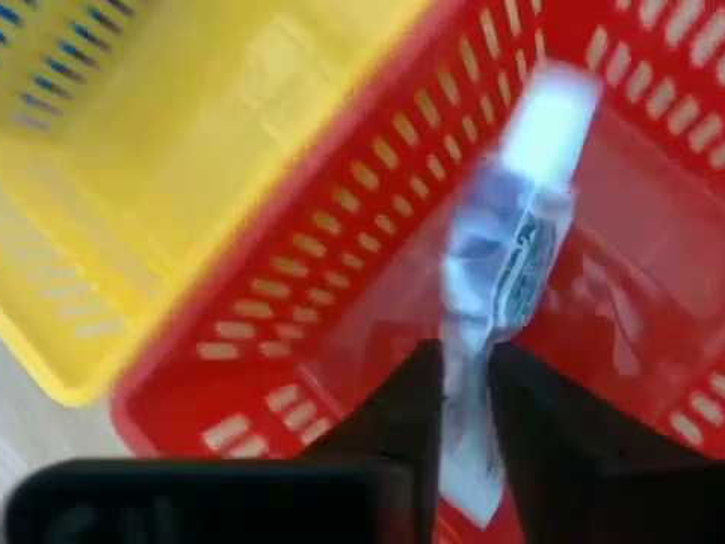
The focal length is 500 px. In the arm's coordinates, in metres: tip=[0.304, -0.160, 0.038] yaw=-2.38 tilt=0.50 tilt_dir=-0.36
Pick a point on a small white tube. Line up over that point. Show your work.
Small white tube: at (505, 241)
Spot straight below the gripper: (465, 360)
Gap right in the image ≈ 0.009 m
Gap up in the image ≈ 0.026 m
Image right, in the arm's axes = (cos(yaw), sin(yaw)) = (cos(-2.38), sin(-2.38)) = (-0.724, -0.690)
Image up, in the arm's axes = (-sin(yaw), cos(yaw)) = (0.690, -0.724)
Move = gap right × image right + gap up × image up = 0.009 × (-0.724, -0.690) + 0.026 × (0.690, -0.724) = (0.011, -0.025) m
Target = tip + move = (0.304, -0.160) + (0.011, -0.025) = (0.315, -0.185) m
Length of the move = √(0.011² + (-0.025)²) = 0.027 m
Lined up before moving (within 0.02 m)? 0.027 ≥ 0.02, so no
